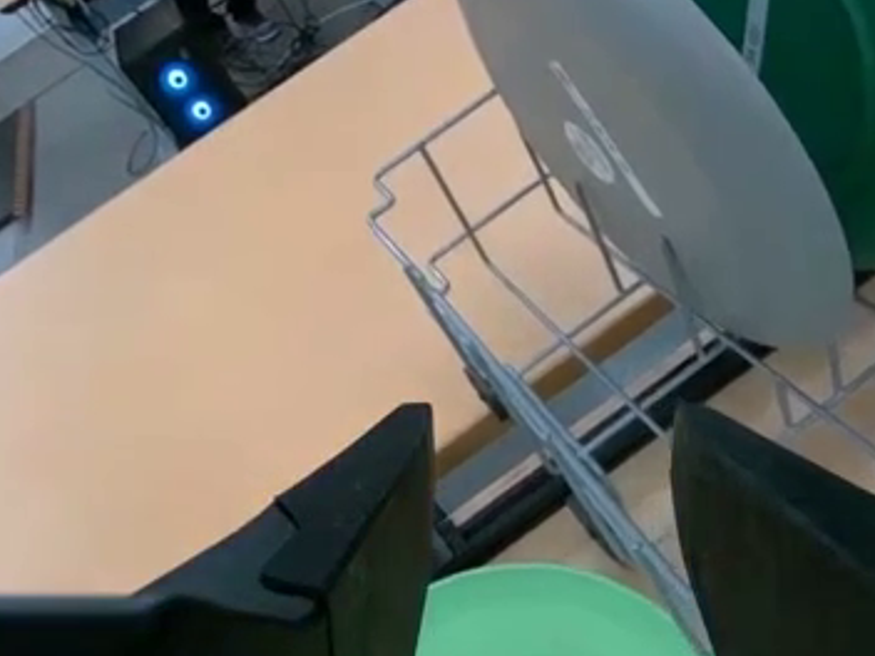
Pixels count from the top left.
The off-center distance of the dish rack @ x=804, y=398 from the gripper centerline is 176 mm right.
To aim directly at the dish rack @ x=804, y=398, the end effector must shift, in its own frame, down.
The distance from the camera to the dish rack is 435 mm.
